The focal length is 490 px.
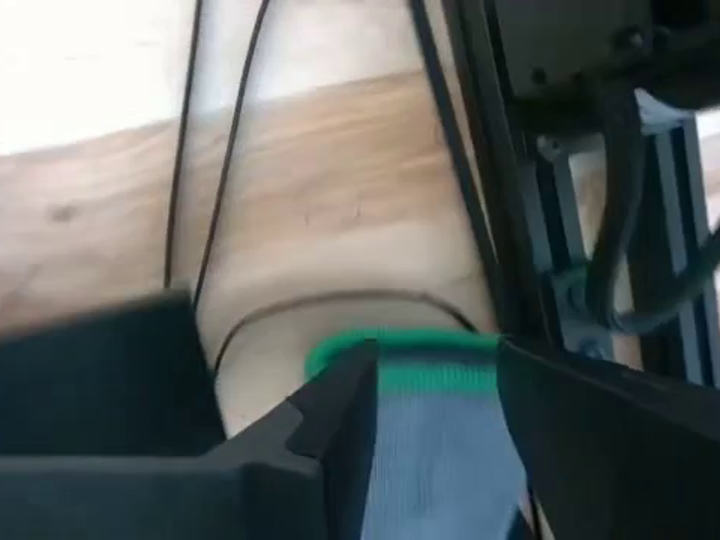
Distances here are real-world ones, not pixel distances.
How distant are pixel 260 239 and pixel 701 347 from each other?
0.544ft

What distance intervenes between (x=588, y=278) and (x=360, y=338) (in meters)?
0.07

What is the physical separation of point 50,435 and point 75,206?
0.06m

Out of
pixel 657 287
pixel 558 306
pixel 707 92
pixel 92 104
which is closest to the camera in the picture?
pixel 707 92

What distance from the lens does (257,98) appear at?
0.451ft

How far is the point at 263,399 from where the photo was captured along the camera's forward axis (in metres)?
0.15

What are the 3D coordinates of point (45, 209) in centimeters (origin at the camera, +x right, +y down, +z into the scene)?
(-7.8, -1.5, 12.6)

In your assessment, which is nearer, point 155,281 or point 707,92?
point 707,92

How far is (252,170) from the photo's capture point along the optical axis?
0.14 metres

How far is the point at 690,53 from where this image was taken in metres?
0.09

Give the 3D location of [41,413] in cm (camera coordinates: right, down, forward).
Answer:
(-7.9, 3.6, 12.5)

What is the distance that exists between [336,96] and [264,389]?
9.0 cm

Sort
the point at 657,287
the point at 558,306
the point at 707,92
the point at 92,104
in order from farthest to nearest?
1. the point at 657,287
2. the point at 558,306
3. the point at 92,104
4. the point at 707,92

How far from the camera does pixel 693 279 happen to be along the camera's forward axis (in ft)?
0.50

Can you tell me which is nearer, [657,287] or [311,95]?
[311,95]

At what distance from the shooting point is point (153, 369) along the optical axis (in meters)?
0.13

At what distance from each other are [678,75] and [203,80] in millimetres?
115

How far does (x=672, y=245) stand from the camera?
161 mm

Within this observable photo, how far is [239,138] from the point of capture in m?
0.14

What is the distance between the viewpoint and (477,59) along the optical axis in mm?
143

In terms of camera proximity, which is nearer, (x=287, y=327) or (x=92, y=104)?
(x=92, y=104)

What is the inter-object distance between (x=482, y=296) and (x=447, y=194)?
0.04 meters

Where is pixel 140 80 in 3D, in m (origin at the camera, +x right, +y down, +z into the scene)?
(-0.056, -0.049, 0.129)
